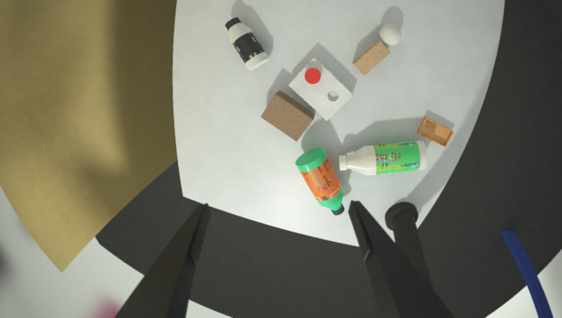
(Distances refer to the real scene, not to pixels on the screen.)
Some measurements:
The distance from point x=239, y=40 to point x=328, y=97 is 19 centimeters.
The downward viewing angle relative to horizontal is 58°.
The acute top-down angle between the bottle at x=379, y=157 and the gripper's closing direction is 13°.
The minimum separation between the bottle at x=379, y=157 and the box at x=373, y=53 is 14 centimeters.
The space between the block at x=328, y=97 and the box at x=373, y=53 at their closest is 4 centimeters.
